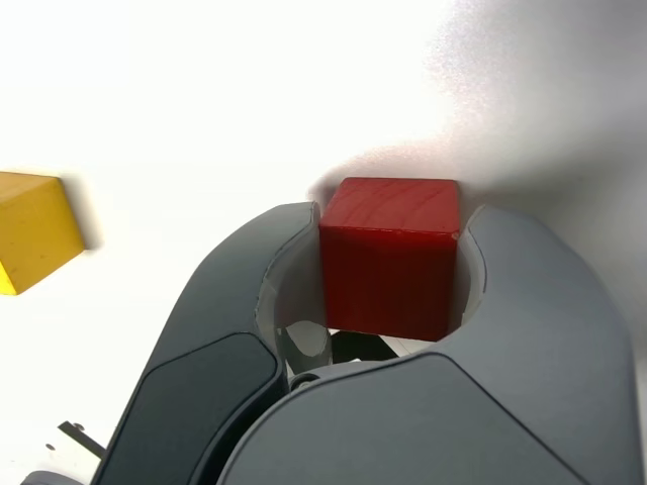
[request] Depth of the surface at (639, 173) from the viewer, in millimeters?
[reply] 123 millimeters
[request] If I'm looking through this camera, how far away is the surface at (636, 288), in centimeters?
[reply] 14.2 centimeters
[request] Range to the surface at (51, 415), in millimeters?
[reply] 308 millimeters
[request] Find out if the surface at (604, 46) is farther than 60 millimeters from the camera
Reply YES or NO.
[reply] YES
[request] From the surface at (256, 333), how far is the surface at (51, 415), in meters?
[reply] 0.330 meters
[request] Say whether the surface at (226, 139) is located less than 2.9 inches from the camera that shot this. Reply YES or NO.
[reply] NO
